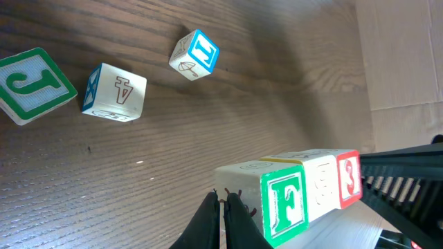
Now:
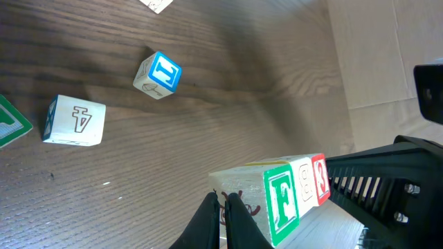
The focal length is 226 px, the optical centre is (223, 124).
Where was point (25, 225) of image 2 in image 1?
[62, 196]
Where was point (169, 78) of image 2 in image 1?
[207, 58]
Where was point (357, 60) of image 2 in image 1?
[383, 59]
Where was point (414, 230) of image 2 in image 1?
out of view
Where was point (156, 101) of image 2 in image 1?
[189, 82]
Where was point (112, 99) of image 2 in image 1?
[148, 76]
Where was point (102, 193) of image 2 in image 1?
[135, 172]
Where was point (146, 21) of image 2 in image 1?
[183, 0]
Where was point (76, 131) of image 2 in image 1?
[118, 102]
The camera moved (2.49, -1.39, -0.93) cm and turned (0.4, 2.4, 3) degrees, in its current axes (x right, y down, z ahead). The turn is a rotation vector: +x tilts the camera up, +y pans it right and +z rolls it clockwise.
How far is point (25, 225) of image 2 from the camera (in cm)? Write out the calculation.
Match in image 1: (62, 196)
Lens distortion: small
Without the rotation = (62, 196) rotated by (-0.4, -2.4, -3) degrees = (51, 209)
Shift in x = 51 - 25 = 26 px
Pixels from centre = 51 - 223 = -172 px
Depth = (focal length * move right - pixels from centre * move ahead) / shift = (226 * 2.49 - (-172) * (-0.93)) / 26 = (562.74 - 159.96) / 26 = 402.78 / 26 = 15.5 cm
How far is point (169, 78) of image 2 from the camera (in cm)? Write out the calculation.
Match in image 1: (207, 58)
Lens distortion: small
Without the rotation = (207, 58) rotated by (-0.4, -2.4, -3) degrees = (194, 61)
Shift in x = 194 - 169 = 25 px
Pixels from centre = 194 - 223 = -29 px
Depth = (focal length * move right - pixels from centre * move ahead) / shift = (226 * 2.49 - (-29) * (-0.93)) / 25 = (562.74 - 26.97) / 25 = 535.77 / 25 = 21.4 cm
